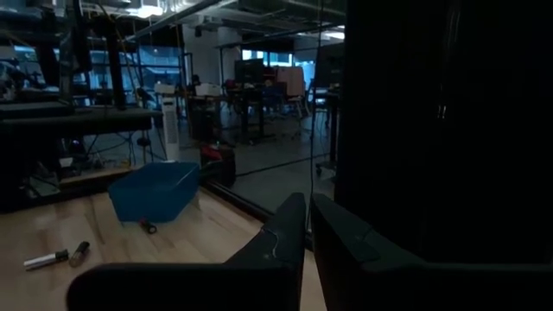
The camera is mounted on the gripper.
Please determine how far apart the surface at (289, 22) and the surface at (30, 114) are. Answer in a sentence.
The surface at (289, 22) and the surface at (30, 114) are 491 centimeters apart.
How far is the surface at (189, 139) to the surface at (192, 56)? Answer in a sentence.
The Euclidean distance from the surface at (189, 139) to the surface at (192, 56) measures 148 centimeters.
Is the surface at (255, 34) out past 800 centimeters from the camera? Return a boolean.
False
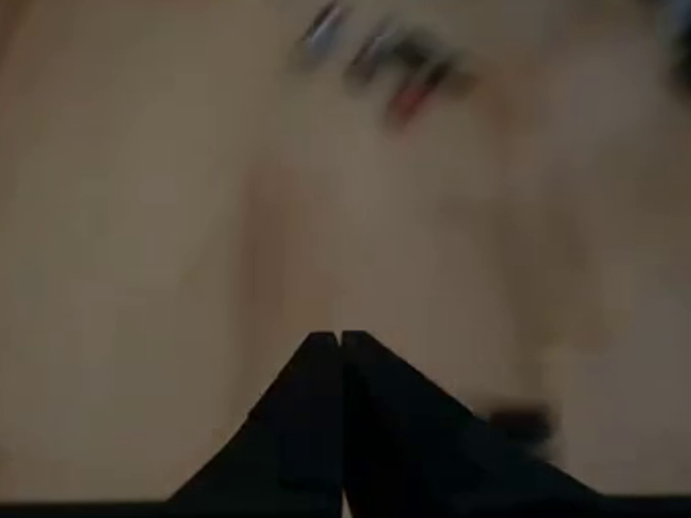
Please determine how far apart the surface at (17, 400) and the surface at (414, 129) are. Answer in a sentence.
The surface at (17, 400) and the surface at (414, 129) are 23 centimeters apart.
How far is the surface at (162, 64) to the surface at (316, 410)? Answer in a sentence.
The Euclidean distance from the surface at (162, 64) to the surface at (316, 410) measures 26 centimeters.
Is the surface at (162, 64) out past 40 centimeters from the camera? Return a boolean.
False
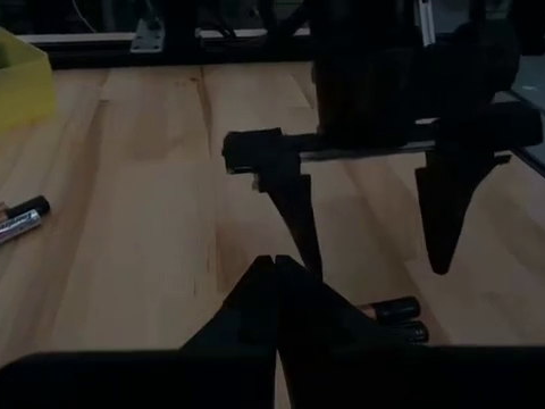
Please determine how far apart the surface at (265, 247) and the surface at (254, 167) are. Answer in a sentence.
The surface at (265, 247) and the surface at (254, 167) are 10 centimeters apart.
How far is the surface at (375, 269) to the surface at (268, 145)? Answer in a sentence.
The Euclidean distance from the surface at (375, 269) to the surface at (268, 145) measures 14 centimeters.
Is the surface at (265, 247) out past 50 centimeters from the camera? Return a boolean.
False
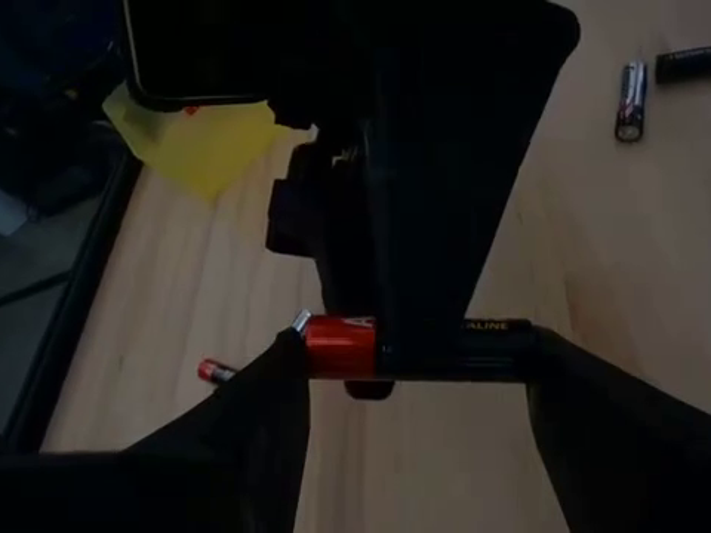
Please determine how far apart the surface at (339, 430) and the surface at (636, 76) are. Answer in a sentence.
The surface at (339, 430) and the surface at (636, 76) are 25 centimeters apart.
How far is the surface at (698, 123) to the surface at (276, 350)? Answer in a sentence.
The Euclidean distance from the surface at (698, 123) to the surface at (276, 350) measures 26 centimeters.
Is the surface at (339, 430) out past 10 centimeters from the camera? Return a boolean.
True
